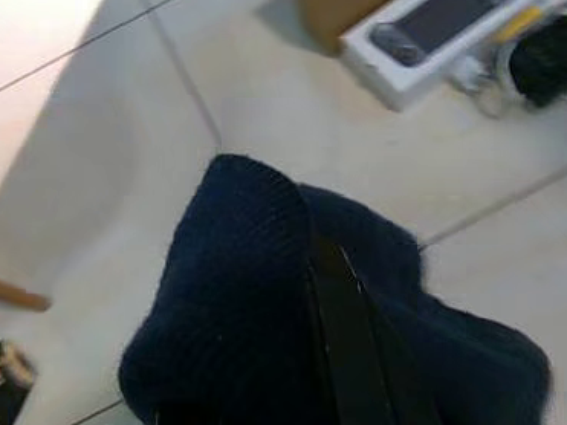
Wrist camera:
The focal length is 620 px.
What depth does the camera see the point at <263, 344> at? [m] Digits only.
0.079

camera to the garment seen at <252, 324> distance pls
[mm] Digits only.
80

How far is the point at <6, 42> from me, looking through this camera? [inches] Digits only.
39.4

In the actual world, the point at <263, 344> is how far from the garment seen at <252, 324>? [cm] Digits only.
0.3

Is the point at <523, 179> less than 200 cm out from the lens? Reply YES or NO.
YES

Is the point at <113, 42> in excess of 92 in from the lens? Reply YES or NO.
NO

